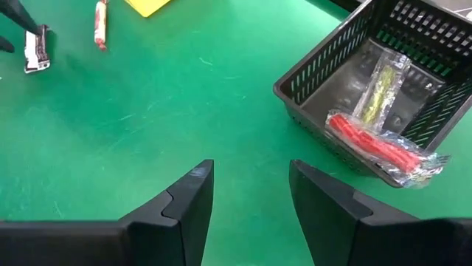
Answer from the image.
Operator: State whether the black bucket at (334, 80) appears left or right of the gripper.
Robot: Right.
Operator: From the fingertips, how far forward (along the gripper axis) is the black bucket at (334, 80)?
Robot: 14.6 cm.
